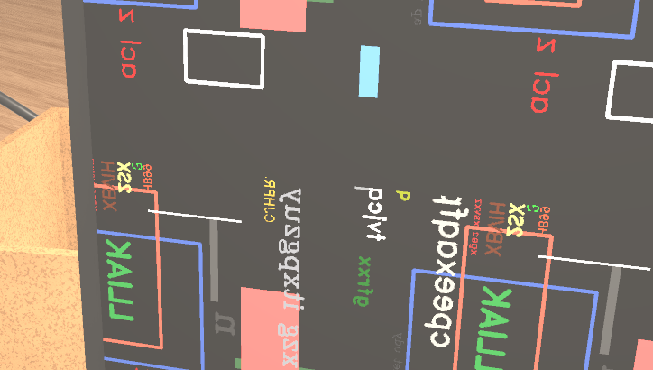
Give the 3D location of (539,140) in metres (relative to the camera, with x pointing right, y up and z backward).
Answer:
(0.073, 0.015, -0.331)

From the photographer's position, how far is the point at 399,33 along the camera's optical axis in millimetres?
330

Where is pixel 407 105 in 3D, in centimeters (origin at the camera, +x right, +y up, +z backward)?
(2.8, 2.8, -33.8)

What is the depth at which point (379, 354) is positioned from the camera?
373mm

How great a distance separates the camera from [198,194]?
1.207 feet

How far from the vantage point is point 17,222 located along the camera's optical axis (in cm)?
77.6

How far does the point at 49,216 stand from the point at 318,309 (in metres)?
0.524

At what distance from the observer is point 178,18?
34.7 cm

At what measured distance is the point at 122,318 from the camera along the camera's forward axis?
394mm

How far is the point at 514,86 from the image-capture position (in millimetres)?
327

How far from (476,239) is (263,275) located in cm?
8.3

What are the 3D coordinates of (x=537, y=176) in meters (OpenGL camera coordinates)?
(0.073, 0.003, -0.336)

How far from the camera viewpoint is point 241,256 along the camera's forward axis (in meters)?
0.373

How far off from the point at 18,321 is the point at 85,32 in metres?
0.275

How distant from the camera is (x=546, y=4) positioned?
31.6 centimetres
